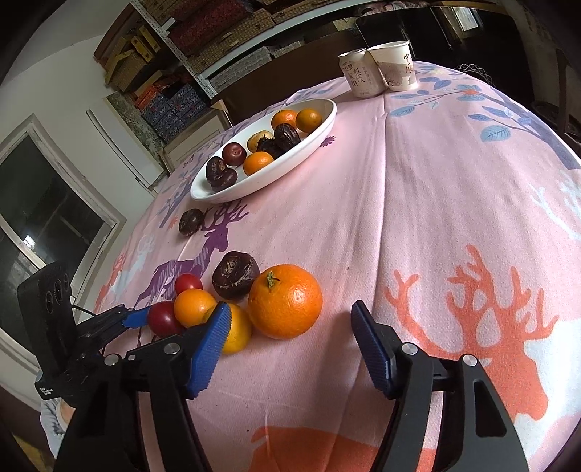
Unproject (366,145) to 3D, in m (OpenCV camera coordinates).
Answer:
(0.081, -0.111, 0.216)

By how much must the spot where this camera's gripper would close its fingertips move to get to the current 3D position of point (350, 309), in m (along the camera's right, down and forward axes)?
(0.033, 0.000, -0.005)

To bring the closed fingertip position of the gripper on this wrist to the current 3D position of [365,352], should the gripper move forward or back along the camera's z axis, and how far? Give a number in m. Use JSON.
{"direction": "back", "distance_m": 0.042}

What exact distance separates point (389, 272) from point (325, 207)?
0.289 feet

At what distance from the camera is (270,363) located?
0.414ft

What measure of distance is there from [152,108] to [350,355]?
1827 millimetres

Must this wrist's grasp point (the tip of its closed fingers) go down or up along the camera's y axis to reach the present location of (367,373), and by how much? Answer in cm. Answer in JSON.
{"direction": "down", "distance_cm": 2.8}

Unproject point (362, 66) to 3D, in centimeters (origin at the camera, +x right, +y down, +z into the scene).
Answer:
(11.5, -29.6, 26.3)

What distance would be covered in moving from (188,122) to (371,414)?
169.2 cm

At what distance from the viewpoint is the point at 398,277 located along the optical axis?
0.12 m

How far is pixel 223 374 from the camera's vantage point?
5.37 inches

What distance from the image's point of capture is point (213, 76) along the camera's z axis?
97.1 cm

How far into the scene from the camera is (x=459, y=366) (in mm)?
56

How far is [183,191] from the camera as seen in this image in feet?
1.53

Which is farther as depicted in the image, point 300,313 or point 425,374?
point 300,313

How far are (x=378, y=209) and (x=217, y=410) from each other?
186 millimetres

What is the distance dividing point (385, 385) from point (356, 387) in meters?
0.04

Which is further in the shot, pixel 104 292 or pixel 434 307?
pixel 104 292

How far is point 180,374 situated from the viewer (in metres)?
0.06

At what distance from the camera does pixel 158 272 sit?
0.948ft

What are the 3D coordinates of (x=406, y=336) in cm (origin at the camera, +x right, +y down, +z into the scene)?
(5.9, 4.6, 9.8)

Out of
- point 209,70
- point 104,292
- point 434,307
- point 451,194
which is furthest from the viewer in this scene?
point 209,70

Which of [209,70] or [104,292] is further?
[209,70]

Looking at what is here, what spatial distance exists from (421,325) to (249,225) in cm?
18.8

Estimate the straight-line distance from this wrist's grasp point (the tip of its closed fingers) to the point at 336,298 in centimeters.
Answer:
2.7

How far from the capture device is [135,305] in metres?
0.27

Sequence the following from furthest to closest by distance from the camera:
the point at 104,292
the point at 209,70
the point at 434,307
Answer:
the point at 209,70
the point at 104,292
the point at 434,307
